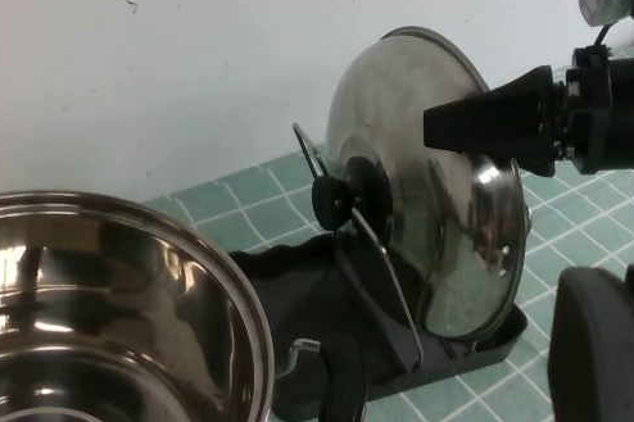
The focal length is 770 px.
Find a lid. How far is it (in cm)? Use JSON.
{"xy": [447, 218], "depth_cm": 43.6}
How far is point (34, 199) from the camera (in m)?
0.480
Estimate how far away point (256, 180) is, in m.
0.716
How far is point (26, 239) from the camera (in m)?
0.477
